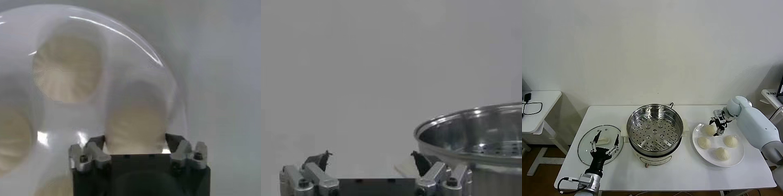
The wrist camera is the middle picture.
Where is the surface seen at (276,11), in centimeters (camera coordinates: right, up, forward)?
(-30.0, 22.6, 55.2)

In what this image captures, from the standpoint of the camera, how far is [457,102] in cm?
68.6

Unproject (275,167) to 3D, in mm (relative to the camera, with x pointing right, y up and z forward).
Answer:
(-326, -194, 586)

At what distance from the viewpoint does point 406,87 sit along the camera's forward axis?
649 mm

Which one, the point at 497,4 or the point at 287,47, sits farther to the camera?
the point at 497,4

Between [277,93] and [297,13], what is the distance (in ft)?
0.714

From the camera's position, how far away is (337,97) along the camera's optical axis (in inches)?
23.95

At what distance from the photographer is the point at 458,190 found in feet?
0.503

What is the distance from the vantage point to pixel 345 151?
24.67 inches

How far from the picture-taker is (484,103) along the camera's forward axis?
2.317 ft

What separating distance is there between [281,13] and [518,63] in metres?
0.682

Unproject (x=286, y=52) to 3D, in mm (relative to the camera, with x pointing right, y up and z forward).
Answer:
(-280, 122, 567)

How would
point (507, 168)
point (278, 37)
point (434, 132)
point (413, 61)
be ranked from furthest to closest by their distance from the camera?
point (413, 61) > point (278, 37) > point (434, 132) > point (507, 168)

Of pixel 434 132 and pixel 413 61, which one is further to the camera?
pixel 413 61

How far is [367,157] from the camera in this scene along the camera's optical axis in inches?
25.29

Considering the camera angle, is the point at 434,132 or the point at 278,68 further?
the point at 278,68

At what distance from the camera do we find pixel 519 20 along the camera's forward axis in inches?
27.34

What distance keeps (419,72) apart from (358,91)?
0.180m

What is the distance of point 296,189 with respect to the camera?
13.9 centimetres

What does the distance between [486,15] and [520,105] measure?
13.57 inches

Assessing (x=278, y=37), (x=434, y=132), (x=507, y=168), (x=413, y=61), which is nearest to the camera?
(x=507, y=168)

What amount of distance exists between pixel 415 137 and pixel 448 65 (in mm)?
383

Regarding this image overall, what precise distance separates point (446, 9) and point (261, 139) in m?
0.623
